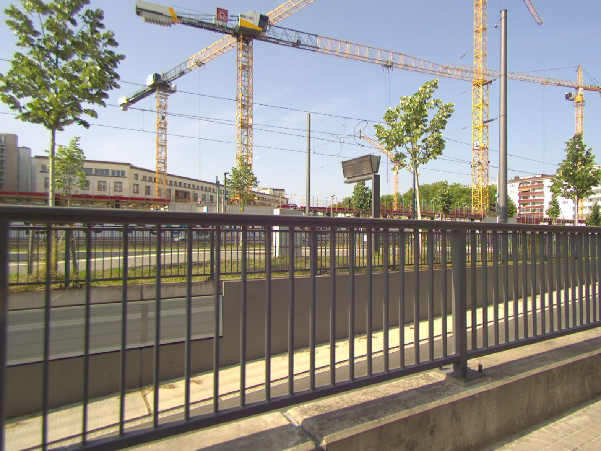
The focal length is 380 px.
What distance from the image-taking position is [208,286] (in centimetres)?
724

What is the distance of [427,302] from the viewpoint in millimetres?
10453

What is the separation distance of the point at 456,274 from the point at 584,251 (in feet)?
6.32

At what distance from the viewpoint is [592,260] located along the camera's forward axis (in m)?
3.58

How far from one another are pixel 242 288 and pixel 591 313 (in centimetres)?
571

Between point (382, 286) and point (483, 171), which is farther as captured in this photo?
point (483, 171)

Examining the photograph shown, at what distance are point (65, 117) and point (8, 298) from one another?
11.0 feet

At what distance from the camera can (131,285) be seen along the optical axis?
261 inches

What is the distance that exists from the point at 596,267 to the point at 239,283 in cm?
577

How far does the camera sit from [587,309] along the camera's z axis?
3.53 meters

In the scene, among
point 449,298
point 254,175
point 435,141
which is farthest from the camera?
point 254,175

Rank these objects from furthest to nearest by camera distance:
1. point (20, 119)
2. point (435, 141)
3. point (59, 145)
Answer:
point (59, 145) → point (435, 141) → point (20, 119)

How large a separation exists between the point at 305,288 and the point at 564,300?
18.4ft

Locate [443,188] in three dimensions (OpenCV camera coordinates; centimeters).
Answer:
(1341, -330, 3525)

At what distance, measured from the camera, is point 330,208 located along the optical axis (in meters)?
54.1

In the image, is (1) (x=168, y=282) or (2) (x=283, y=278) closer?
(1) (x=168, y=282)

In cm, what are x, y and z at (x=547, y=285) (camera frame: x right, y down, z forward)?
(201, 47, 304)

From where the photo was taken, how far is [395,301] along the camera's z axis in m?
9.72

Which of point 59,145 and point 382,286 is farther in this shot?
point 59,145

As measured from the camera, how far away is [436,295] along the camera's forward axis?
10.6 m

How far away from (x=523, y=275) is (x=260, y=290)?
5570 mm

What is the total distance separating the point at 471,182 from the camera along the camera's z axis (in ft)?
247

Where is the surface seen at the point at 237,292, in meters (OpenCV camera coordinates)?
(-1.27, 1.29, 7.59)
